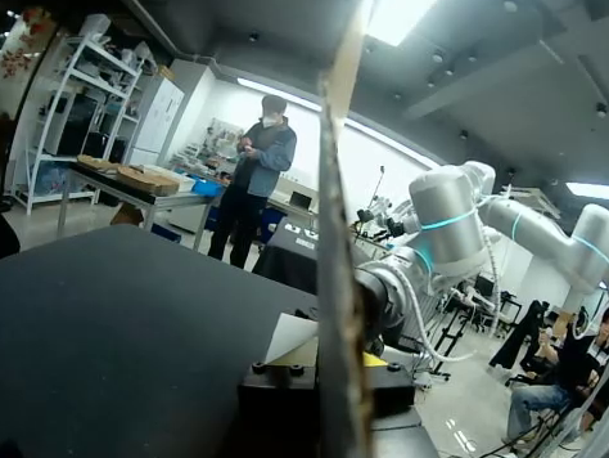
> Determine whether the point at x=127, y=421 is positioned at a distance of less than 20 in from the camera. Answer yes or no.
Yes
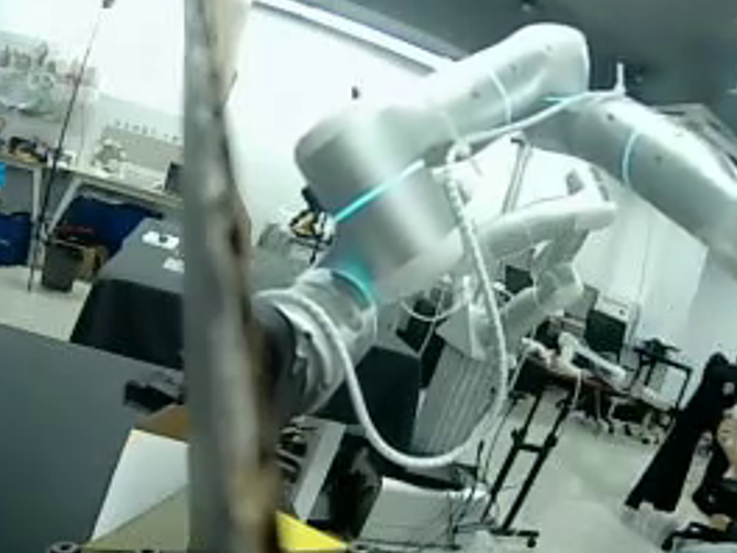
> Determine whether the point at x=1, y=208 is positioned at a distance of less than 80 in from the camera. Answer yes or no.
No
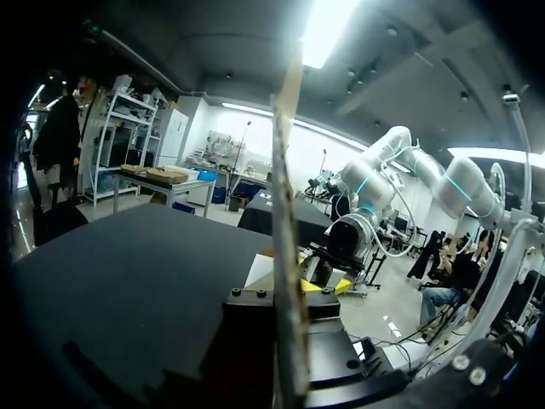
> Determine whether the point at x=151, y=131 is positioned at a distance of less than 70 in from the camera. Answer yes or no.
No
